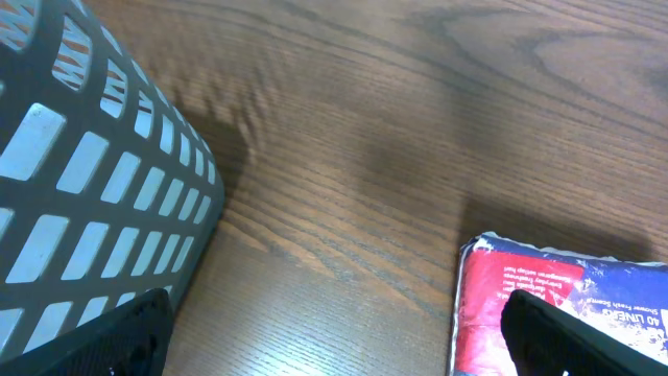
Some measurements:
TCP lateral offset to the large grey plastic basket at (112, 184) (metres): left by 0.10
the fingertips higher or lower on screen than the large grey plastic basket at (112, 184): lower
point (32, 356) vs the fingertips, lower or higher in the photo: lower
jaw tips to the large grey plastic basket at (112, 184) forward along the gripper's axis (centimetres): 7
